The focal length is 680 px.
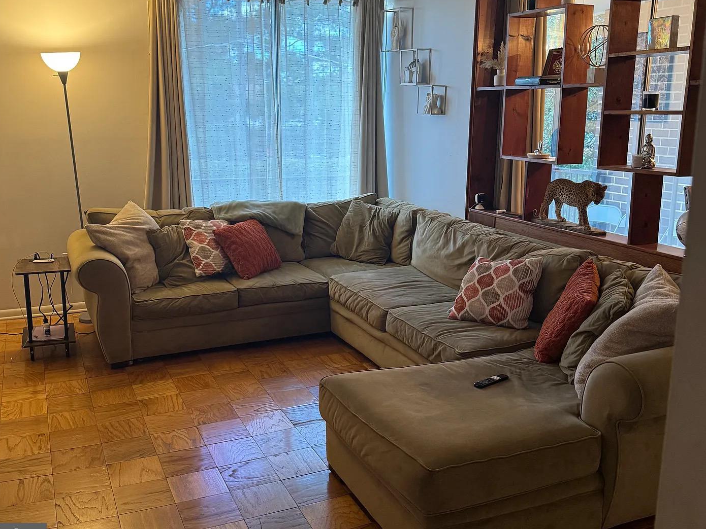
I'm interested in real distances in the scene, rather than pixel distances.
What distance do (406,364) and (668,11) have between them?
10.1 ft

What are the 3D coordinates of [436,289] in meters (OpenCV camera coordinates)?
(0.49, 0.15, 3.97)

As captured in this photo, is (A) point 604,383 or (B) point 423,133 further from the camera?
(B) point 423,133

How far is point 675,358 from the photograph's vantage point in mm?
672

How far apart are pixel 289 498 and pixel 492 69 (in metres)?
3.22

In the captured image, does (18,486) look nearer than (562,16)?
Yes

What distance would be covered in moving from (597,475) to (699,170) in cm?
187

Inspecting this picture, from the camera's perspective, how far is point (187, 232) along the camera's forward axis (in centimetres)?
431

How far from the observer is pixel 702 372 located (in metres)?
0.64

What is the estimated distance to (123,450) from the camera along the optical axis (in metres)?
2.93

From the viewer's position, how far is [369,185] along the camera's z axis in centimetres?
583

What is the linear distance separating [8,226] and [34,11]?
4.84ft

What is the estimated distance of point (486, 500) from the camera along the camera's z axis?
2039 millimetres

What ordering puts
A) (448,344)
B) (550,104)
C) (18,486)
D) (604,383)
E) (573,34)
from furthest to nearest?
(550,104), (573,34), (448,344), (18,486), (604,383)

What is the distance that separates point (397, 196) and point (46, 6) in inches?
121

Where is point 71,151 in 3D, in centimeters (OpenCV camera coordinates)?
(-201, -80, 480)

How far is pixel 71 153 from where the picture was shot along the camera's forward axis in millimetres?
4800

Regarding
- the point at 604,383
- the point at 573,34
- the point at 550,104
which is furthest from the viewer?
the point at 550,104

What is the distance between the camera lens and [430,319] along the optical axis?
3.39m

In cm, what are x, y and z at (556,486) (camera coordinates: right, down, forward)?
(65, 70, 216)

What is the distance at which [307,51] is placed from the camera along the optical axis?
5.46 metres

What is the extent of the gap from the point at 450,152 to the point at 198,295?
7.28 ft

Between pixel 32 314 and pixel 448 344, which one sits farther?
pixel 32 314
